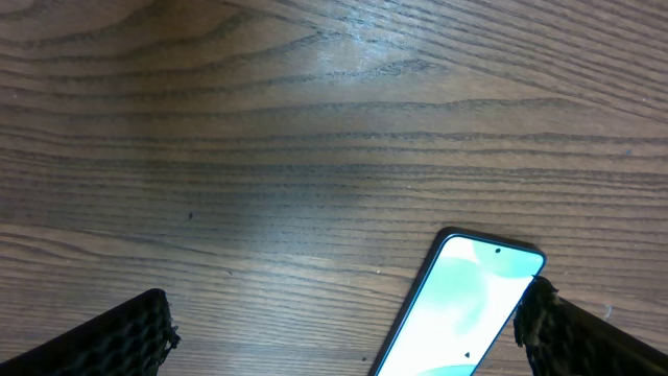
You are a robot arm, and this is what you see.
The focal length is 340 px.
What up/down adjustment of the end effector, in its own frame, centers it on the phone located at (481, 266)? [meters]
0.064 down
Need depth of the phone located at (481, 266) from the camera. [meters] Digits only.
0.210
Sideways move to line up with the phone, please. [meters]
0.092 to the right
